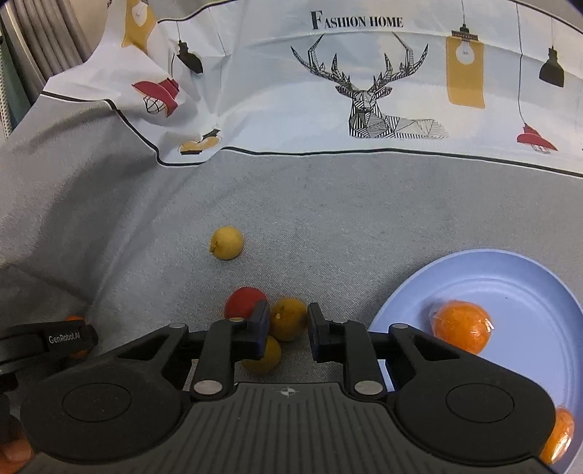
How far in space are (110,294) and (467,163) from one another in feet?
1.302

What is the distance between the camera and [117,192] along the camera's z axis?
0.264 metres

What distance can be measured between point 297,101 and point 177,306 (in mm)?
310

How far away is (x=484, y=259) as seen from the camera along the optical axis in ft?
0.530

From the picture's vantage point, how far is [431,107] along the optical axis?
30.1cm

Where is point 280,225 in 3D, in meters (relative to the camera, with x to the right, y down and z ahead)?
(-0.008, -0.016, 0.238)

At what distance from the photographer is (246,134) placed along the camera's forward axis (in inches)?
12.24

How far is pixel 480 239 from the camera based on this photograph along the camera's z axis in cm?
19.0

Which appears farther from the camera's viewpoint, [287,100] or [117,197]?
[287,100]

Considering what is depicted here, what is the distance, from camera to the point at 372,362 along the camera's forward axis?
6.9 centimetres

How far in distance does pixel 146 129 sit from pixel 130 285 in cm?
19.2

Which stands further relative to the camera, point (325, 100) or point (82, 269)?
point (325, 100)

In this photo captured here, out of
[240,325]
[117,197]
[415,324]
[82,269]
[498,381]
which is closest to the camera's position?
[498,381]

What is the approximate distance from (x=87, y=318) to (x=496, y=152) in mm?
493

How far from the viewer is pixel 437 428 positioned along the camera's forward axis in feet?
0.131

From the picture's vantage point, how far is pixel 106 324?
210mm

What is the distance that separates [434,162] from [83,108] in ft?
1.233

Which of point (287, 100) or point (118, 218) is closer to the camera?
point (118, 218)

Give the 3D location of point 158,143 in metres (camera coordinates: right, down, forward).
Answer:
(-0.167, -0.128, 0.305)

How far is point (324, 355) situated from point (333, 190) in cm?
18.4

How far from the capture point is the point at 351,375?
0.207 ft

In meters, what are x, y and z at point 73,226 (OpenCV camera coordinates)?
(-0.209, -0.017, 0.203)

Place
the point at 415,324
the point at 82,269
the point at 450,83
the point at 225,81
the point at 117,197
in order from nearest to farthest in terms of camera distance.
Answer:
1. the point at 415,324
2. the point at 82,269
3. the point at 117,197
4. the point at 450,83
5. the point at 225,81
